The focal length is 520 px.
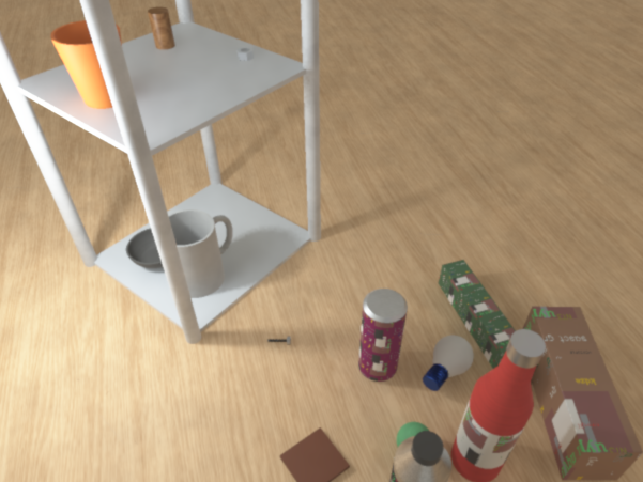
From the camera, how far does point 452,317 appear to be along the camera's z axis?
764 mm

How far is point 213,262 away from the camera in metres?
0.764

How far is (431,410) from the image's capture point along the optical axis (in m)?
0.655

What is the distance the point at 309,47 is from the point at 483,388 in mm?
454

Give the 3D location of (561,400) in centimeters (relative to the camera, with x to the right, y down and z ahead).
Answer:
(28.0, 18.6, 59.2)

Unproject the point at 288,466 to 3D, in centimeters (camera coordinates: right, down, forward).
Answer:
(-3.8, 26.1, 60.0)

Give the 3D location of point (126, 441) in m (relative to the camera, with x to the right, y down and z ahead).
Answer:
(-0.233, 0.241, 0.633)

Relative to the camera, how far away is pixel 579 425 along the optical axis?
0.559 metres

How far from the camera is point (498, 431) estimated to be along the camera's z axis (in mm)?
504

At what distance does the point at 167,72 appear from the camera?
67.3 cm

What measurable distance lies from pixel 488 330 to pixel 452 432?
0.144m

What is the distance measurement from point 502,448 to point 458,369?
5.66 inches

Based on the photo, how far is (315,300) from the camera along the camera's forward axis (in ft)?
2.597

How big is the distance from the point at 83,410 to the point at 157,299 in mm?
184

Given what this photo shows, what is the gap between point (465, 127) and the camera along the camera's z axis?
45.66 inches

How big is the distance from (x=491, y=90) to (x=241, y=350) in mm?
942

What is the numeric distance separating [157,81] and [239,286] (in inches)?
12.40

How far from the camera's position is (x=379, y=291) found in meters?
0.626
